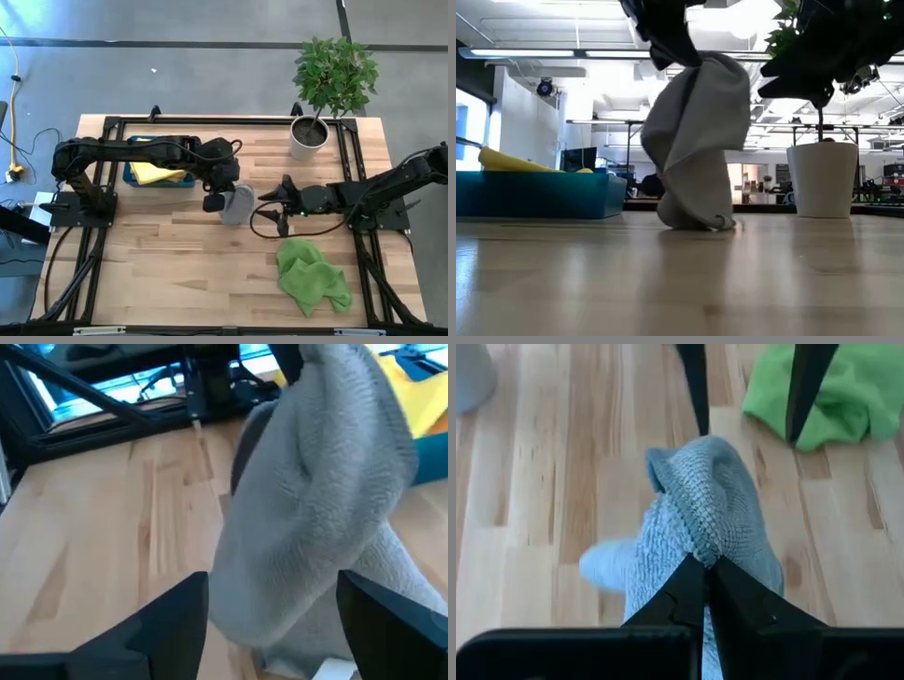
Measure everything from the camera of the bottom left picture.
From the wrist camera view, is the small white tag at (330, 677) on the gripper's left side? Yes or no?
No
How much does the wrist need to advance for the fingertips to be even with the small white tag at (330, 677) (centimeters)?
Looks like 7.5 cm.
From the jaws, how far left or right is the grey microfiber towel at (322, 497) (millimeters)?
Just about 19 mm right.
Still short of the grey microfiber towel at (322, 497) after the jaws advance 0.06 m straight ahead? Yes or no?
No
